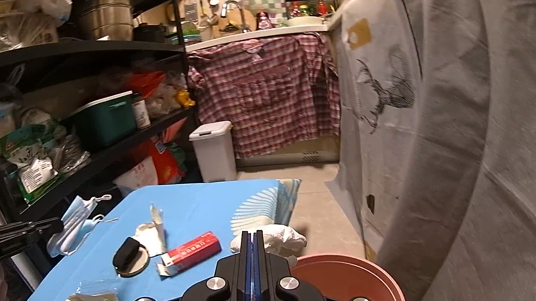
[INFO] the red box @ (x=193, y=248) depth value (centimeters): 38
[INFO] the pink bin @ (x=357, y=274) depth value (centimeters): 37
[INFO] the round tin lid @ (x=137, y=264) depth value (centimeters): 38
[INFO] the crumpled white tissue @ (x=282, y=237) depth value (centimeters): 14
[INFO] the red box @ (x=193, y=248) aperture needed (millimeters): 42
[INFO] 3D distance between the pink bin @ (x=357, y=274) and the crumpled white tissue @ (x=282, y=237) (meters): 0.32
